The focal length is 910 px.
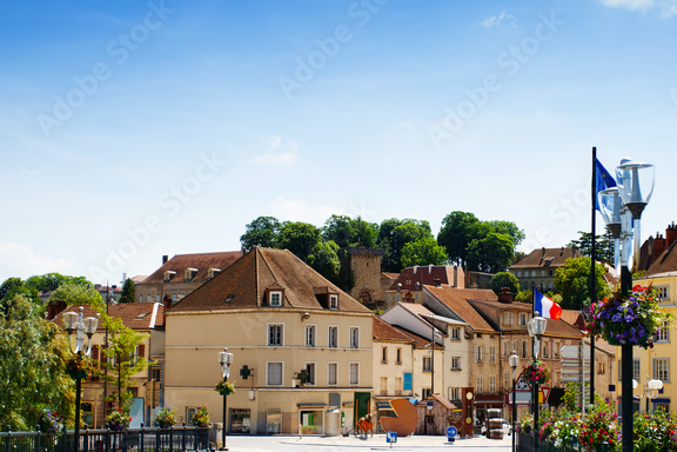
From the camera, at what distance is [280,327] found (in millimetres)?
63527

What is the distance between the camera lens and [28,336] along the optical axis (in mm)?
36195

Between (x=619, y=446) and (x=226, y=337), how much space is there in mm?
51513

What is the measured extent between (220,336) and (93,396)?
18542mm

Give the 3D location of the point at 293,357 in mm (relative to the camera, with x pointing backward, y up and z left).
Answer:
(-63110, -9093, 3106)

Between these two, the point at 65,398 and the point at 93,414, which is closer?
the point at 65,398

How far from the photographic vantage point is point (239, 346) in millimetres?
63772

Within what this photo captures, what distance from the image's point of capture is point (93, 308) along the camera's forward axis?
77.6 meters

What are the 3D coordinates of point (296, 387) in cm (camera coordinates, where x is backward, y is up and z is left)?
(-6246, -1111, 284)

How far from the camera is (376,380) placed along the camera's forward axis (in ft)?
223

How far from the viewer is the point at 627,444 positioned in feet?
34.5

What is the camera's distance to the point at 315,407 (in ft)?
208

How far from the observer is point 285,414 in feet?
204

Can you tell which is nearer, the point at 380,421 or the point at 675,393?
the point at 675,393

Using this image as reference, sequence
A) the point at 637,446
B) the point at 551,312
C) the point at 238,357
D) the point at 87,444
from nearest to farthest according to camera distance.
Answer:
the point at 637,446
the point at 87,444
the point at 551,312
the point at 238,357

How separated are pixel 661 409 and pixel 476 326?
207ft

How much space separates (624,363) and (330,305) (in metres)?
56.6

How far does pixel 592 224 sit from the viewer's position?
2709cm

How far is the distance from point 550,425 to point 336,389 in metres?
41.1

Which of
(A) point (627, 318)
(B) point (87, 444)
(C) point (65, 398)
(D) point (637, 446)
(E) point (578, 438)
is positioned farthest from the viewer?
(C) point (65, 398)

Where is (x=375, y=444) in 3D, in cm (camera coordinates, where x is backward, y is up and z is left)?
(-5168, -1251, -212)

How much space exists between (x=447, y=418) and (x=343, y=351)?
10964 mm
